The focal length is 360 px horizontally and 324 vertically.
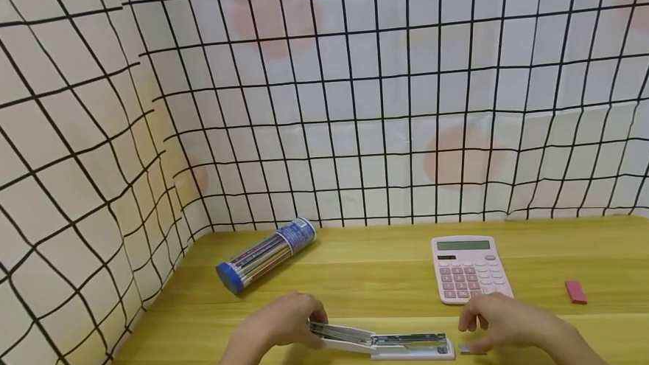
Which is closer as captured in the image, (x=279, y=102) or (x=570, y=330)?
(x=570, y=330)

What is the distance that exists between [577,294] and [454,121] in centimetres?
38.5

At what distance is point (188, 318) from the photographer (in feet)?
2.07

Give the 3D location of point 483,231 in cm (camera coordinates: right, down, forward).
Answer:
(33.6, 11.4, 73.5)

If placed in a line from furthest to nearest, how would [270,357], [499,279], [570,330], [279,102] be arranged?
[279,102] > [499,279] > [270,357] > [570,330]

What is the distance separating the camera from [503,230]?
724 mm

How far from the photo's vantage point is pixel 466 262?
2.089 ft

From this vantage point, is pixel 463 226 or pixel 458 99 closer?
pixel 458 99

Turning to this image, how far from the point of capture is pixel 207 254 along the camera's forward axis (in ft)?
2.59

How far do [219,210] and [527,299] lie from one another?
0.64 m

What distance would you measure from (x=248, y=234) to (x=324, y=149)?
30.0 centimetres

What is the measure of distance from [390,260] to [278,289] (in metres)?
0.22

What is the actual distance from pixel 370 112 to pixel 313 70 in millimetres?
136

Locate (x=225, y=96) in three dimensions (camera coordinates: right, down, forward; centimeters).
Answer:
(-18.8, -18.3, 68.7)

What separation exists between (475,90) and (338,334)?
0.51 metres

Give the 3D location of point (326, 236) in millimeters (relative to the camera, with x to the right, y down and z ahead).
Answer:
(5, 131, 784)

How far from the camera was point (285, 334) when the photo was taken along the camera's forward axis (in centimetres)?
44.3

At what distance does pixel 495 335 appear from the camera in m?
0.44

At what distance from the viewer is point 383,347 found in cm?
51.6

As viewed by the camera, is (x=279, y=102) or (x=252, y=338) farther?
(x=279, y=102)

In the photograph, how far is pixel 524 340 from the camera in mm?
418

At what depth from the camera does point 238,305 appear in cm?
64.8

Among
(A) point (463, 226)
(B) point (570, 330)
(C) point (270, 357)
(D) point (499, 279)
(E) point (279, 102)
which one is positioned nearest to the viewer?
(B) point (570, 330)
